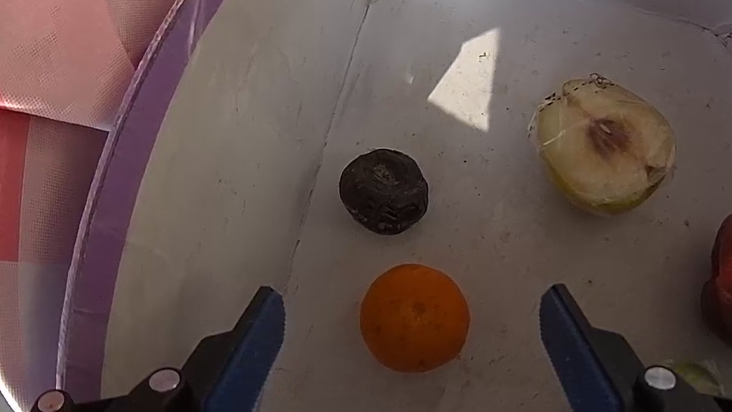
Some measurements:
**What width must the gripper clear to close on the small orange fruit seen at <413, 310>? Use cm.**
about 4.0 centimetres

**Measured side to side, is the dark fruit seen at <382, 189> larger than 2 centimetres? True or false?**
true

